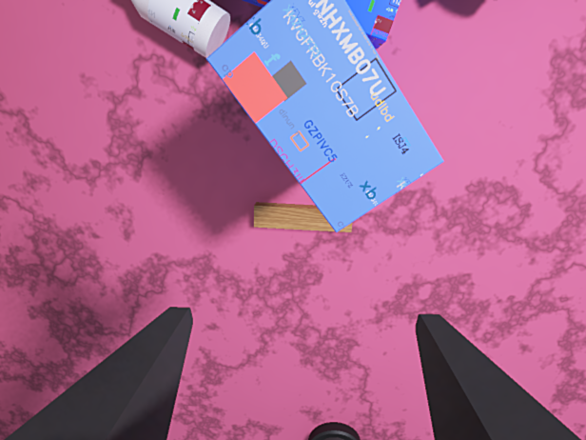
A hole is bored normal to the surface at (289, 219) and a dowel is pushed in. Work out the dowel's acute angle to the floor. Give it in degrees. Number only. 90
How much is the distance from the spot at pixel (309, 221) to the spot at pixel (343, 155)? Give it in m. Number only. 0.264
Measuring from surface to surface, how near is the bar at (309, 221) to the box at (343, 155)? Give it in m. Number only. 0.055
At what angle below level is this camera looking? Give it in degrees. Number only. 71
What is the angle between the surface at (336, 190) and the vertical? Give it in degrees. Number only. 90
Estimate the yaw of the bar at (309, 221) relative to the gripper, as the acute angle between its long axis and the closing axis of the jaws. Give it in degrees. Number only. 1
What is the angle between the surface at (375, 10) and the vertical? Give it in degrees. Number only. 90
